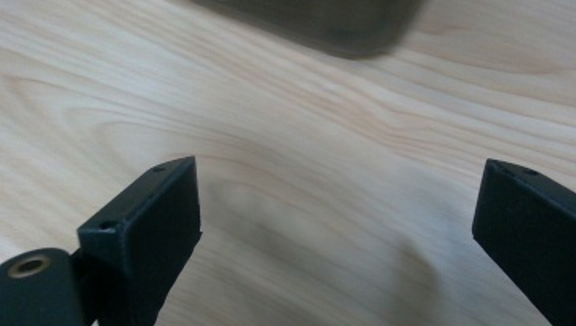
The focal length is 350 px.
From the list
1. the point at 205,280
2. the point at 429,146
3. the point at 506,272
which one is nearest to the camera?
the point at 506,272

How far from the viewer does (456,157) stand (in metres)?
0.13

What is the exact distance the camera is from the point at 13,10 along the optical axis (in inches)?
6.41

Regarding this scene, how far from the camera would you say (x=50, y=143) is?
0.426 feet

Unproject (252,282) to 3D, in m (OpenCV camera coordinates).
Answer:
(-0.011, 0.037, 0.108)

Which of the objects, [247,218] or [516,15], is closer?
[247,218]

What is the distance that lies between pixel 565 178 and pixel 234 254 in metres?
0.13

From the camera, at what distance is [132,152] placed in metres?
0.13

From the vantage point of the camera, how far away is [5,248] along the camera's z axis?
0.11 meters

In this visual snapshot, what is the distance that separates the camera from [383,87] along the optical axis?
0.15m

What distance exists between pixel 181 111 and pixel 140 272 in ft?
0.28

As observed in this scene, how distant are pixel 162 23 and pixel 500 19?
16.7 cm

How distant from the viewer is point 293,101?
14.3 cm

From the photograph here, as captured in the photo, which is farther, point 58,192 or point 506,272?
point 58,192

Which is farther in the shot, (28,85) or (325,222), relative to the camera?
(28,85)

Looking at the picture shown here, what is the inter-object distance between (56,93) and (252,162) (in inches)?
3.32

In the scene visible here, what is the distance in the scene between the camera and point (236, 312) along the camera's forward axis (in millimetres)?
104

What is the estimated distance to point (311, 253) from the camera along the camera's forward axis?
11.3cm

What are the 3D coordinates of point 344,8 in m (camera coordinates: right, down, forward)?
(0.028, -0.077, 0.171)

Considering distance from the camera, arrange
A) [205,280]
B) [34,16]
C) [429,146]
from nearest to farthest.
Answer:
[205,280], [429,146], [34,16]

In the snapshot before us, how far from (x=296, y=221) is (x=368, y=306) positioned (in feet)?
0.11

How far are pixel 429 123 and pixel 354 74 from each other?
0.126 ft

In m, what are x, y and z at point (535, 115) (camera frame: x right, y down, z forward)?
(0.105, -0.020, 0.143)
